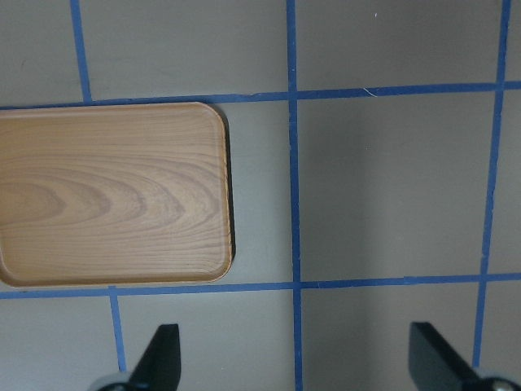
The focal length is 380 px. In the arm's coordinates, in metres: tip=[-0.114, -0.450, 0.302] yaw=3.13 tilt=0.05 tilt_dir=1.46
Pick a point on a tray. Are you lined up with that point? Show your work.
Tray: pixel (115, 191)
Going straight down, the gripper lands at: (275, 201)
Offset right in the image ≈ -0.199 m
Offset up in the image ≈ 0.018 m
Image right, in the arm's axes = (cos(yaw), sin(yaw)) = (cos(3.13), sin(3.13)) = (-1.000, 0.012)
Image up, in the arm's axes = (-sin(yaw), cos(yaw)) = (-0.012, -1.000)
Move = offset right · image right + offset up · image up = -0.199 · (-1.000, 0.012) + 0.018 · (-0.012, -1.000) = (0.199, -0.020) m
Goal = tip + move = (-0.114, -0.450) + (0.199, -0.020) = (0.085, -0.470) m
Length of the move = √(0.199² + (-0.020)²) = 0.200 m
Lined up (within 0.02 m)? 0.200 ≥ 0.02, so no
